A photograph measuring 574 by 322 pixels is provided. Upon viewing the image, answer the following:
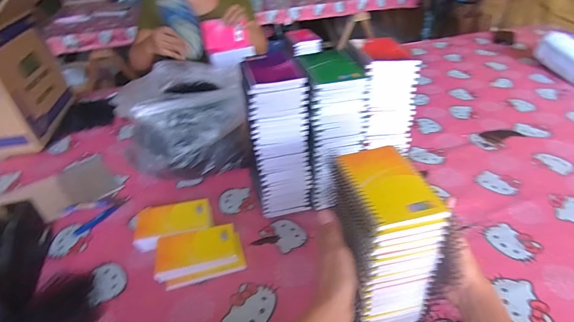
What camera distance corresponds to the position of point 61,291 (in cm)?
55.4

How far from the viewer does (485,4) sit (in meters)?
2.000

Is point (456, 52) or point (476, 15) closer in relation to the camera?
point (456, 52)

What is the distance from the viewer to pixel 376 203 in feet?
1.222

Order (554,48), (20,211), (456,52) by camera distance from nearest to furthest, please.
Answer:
1. (20,211)
2. (554,48)
3. (456,52)

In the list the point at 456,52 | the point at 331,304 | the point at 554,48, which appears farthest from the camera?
the point at 456,52

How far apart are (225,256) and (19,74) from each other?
73.1 cm

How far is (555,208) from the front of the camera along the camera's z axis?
67.1cm

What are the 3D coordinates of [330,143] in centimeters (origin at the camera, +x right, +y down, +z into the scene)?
(7.7, -3.0, 59.6)

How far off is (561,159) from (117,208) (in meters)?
0.993

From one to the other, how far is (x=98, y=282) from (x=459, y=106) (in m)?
1.012

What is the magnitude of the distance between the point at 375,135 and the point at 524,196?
0.354 m

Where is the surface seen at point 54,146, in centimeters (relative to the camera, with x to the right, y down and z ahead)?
(-63.9, -4.0, 93.9)

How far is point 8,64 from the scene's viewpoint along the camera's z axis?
0.825 m

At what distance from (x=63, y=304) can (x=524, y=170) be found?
93.2 cm

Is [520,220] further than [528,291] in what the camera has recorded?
Yes

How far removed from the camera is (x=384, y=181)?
396 millimetres

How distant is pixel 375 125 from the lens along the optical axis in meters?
0.618

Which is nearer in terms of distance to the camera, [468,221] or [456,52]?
[468,221]

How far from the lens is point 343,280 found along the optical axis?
377mm

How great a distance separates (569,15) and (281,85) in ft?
6.497

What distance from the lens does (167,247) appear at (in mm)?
585

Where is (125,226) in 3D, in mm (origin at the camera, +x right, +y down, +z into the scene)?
(-322, 130, 677)
